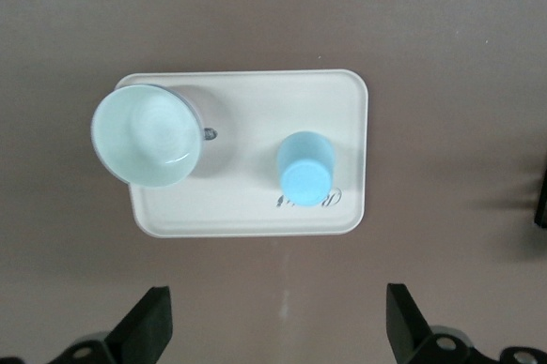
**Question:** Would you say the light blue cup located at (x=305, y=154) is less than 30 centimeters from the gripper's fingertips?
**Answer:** Yes.

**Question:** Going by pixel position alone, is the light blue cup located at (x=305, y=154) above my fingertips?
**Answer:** Yes.

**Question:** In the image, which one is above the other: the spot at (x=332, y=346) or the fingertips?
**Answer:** The fingertips.

